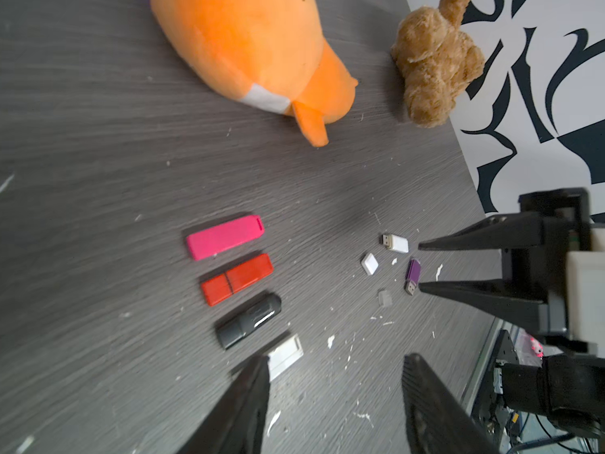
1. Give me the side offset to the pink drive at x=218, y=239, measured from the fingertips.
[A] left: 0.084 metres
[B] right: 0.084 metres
A
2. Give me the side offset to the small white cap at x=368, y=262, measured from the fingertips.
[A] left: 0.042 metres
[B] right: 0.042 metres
B
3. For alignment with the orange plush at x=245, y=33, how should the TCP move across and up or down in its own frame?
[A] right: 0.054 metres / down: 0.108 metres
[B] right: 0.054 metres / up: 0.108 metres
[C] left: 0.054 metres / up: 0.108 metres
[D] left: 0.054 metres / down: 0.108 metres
C
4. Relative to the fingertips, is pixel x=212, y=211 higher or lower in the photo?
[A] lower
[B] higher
B
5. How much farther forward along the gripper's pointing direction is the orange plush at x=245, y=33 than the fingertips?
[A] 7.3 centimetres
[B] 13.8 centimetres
B
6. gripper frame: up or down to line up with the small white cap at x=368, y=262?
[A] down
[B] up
A
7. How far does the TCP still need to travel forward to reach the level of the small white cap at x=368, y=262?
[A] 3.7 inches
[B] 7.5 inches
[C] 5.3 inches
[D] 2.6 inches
B
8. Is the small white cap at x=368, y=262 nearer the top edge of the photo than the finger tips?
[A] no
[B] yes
B
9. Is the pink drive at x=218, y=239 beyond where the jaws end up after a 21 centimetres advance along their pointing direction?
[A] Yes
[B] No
B
